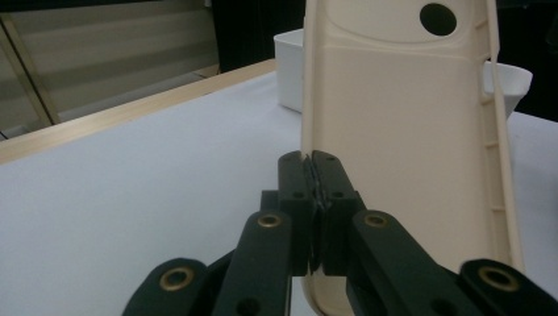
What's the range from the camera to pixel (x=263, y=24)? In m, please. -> 1.33 m.
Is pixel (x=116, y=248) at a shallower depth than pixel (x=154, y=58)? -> Yes.
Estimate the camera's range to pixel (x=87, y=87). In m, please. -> 1.30 m.
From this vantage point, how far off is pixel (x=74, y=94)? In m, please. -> 1.27 m.
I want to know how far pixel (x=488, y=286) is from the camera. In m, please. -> 0.04 m.
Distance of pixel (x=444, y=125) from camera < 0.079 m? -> No.
